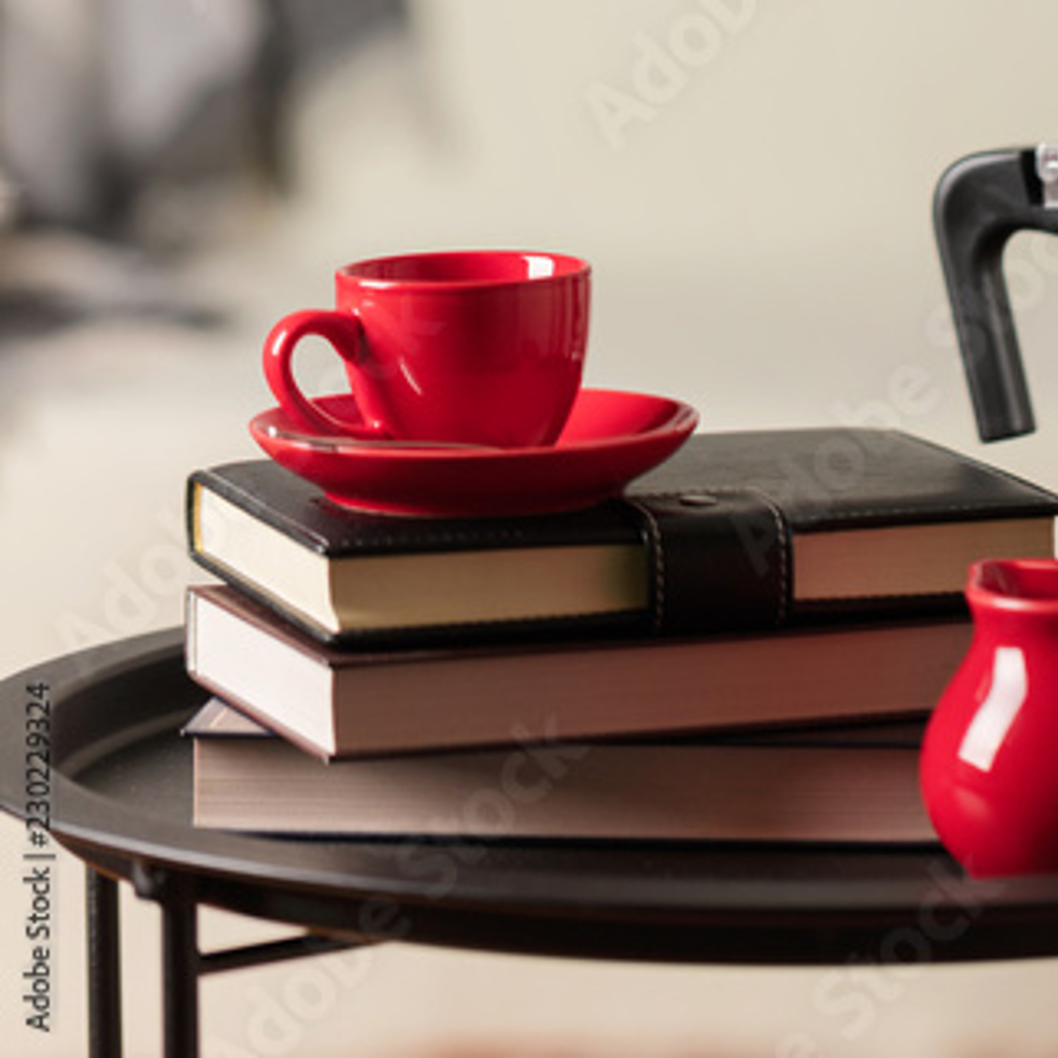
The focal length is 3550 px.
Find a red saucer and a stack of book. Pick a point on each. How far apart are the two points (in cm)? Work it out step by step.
Red saucer: pixel (487, 471), depth ≈ 92.7 cm
Stack of book: pixel (596, 645), depth ≈ 91.4 cm
Difference across the image ≈ 5.3 cm
Depth difference = 92.7 - 91.4 = 1.3 cm
Straight-line distance = sqrt(difference across the image^2 + depth difference^2) = sqrt(5.3^2 + 1.3^2) = 5.5 cm
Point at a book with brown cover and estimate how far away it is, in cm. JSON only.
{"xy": [635, 547], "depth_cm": 92.3}
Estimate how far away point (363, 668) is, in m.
0.894
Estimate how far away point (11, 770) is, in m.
0.934
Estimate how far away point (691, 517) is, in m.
0.924
